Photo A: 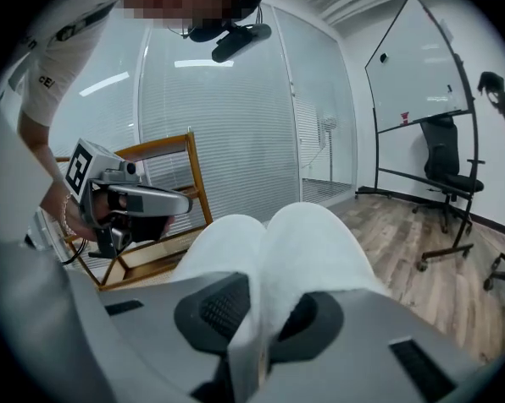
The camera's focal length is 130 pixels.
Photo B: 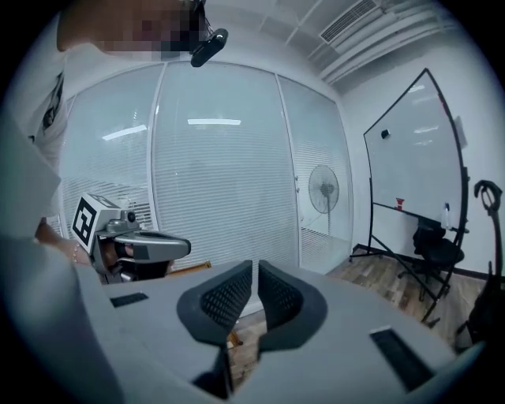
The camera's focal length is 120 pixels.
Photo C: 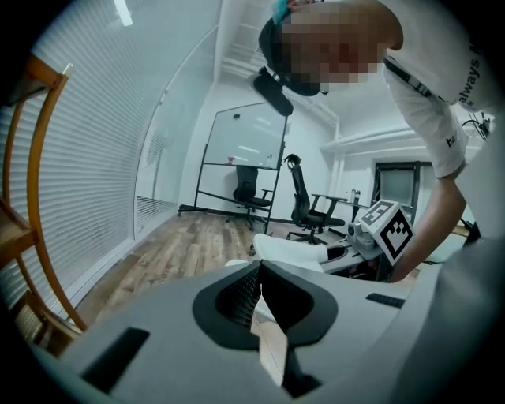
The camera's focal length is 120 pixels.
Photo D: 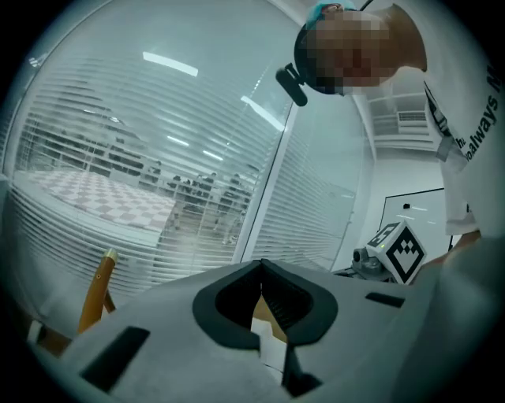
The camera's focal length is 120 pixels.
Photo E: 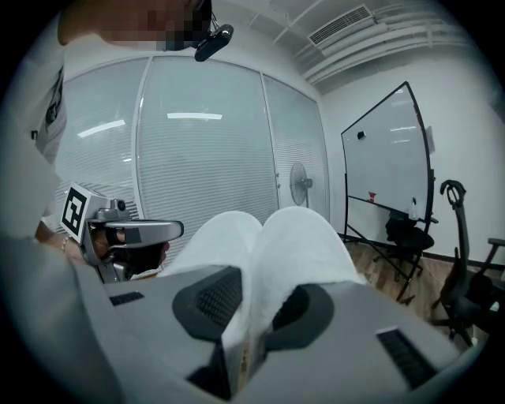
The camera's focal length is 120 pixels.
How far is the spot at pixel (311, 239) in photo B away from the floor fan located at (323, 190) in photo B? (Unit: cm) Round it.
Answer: roughly 52 centimetres
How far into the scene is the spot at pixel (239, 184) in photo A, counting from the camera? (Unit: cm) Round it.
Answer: That's 88 centimetres.
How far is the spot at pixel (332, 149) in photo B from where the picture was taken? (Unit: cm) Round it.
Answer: That's 120 centimetres.
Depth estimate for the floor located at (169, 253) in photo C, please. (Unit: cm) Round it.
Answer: About 69 centimetres from the camera.
